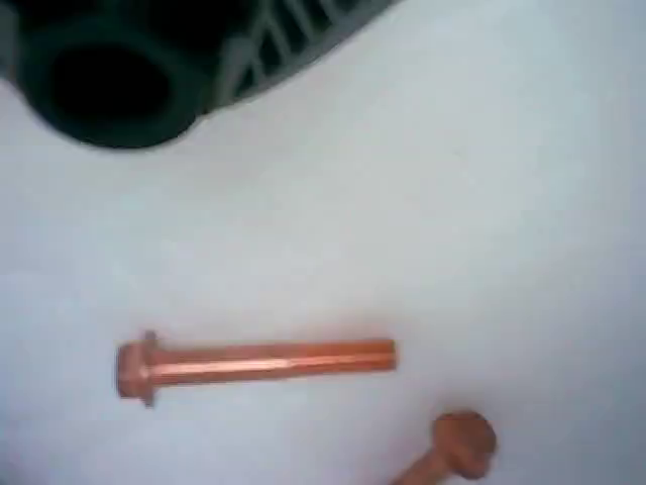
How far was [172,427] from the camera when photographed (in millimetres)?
256

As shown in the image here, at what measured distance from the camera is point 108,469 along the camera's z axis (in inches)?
10.02

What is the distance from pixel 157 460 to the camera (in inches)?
10.13

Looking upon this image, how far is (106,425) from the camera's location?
0.26m

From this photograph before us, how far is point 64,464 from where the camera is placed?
18.0cm

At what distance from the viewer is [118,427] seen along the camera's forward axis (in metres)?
0.26

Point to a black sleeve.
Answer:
(102,85)
